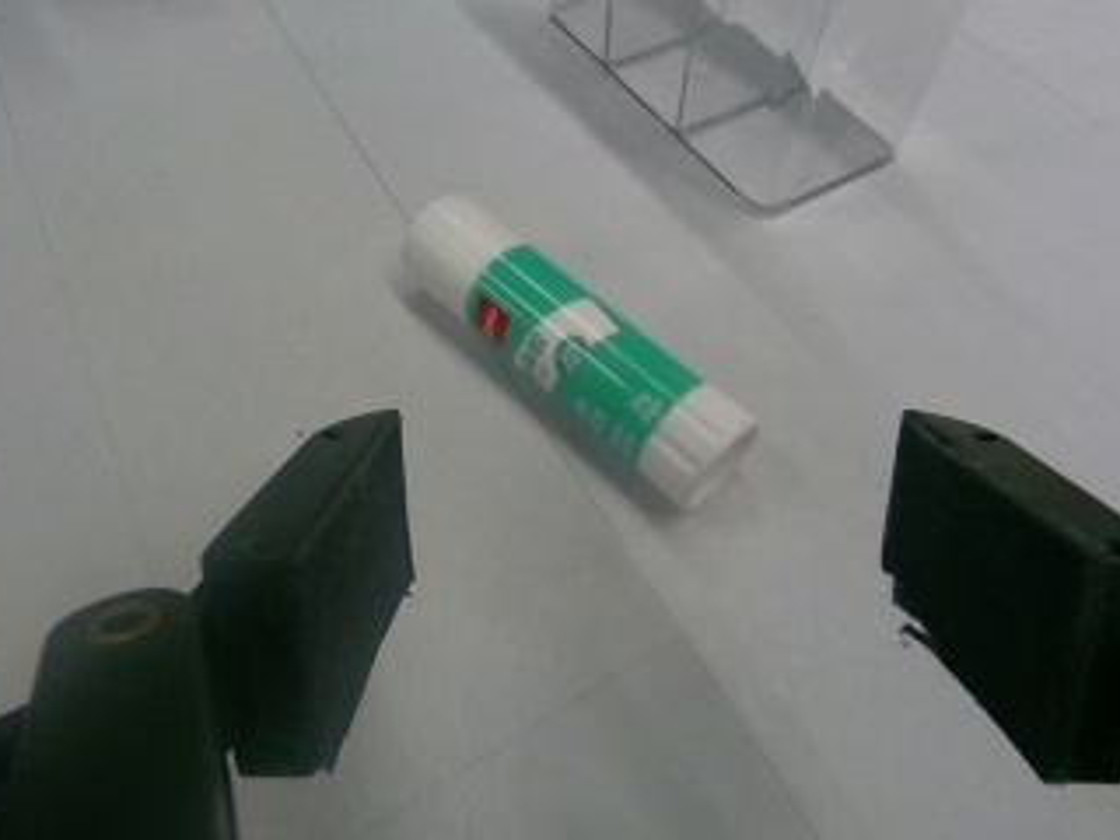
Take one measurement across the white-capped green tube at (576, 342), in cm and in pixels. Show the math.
True size ≈ 2.4 cm
Endpoints: (540, 385), (608, 305)
Apparent size = sqrt((608 - 540)^2 + (385 - 305)^2) = 105 px
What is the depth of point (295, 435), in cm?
18.2
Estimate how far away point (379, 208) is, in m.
0.223
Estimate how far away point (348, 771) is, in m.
0.144
